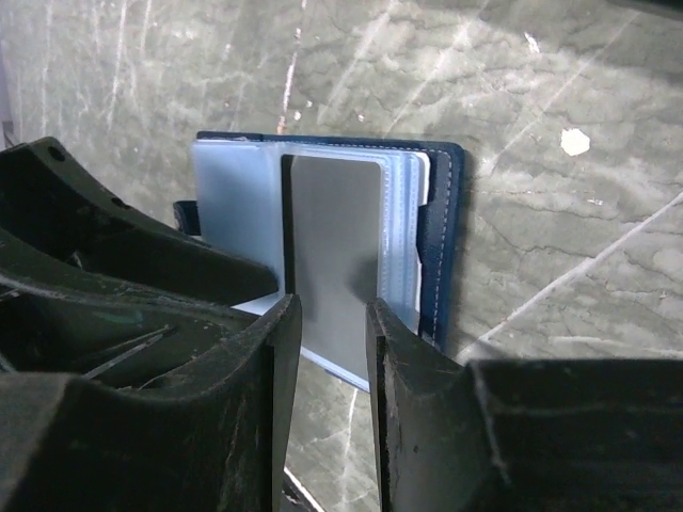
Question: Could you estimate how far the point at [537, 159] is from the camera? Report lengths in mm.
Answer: The point at [537, 159] appears at a camera distance of 120 mm.

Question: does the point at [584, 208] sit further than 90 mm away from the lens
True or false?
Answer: True.

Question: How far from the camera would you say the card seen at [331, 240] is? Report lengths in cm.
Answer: The card seen at [331, 240] has a depth from the camera of 16.4 cm.

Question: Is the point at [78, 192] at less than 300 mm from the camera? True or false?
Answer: True.

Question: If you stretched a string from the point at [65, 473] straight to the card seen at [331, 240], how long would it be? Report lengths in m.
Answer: As the crow flies, the point at [65, 473] to the card seen at [331, 240] is 0.135 m.

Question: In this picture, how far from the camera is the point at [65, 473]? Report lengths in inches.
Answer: The point at [65, 473] lies at roughly 1.2 in from the camera.

